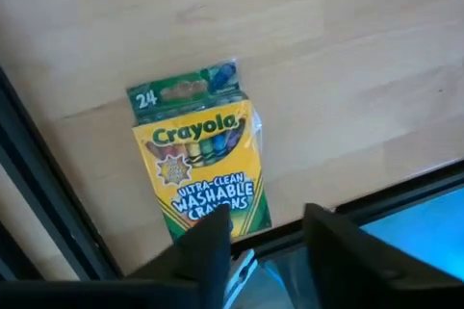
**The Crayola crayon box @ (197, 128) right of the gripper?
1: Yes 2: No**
2

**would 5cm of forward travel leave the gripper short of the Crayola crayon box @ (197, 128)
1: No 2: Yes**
2

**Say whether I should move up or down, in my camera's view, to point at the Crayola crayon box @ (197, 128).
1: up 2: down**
1

